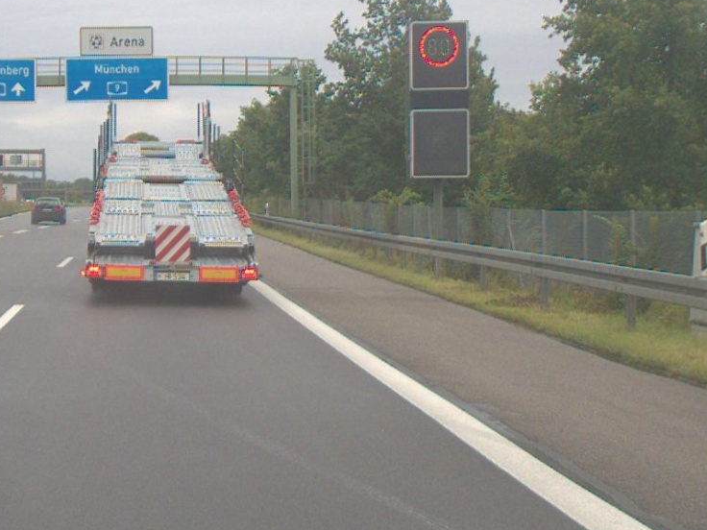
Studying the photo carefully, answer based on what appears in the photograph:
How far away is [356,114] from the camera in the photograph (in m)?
68.0

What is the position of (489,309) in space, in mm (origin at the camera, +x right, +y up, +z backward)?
(1960, -607, -23147)

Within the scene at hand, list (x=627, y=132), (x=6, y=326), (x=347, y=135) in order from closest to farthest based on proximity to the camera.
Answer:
(x=6, y=326), (x=627, y=132), (x=347, y=135)

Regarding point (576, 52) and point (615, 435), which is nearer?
point (615, 435)

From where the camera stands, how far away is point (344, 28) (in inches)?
2729

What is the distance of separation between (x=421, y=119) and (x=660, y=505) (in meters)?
30.3

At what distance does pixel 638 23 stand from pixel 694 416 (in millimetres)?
36907

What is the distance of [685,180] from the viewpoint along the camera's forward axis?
160ft

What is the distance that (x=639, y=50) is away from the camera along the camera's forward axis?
47.7 meters

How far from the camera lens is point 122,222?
928 inches

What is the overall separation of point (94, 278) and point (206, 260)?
1.59 m

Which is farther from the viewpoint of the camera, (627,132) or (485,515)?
(627,132)

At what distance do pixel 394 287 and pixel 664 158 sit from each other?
21.8 m

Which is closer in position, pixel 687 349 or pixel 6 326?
pixel 687 349

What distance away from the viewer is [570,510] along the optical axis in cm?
814

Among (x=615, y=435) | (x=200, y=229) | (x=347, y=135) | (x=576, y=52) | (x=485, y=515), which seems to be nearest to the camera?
(x=485, y=515)

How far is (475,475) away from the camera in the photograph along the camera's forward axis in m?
9.17

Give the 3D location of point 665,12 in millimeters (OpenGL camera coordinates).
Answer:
(9251, 7239, -47864)

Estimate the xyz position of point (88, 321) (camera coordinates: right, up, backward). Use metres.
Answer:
(-3.30, -0.67, -19.18)

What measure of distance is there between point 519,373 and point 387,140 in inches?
2138

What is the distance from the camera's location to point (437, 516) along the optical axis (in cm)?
786

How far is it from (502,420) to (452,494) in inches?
120

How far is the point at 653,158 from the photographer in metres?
48.2
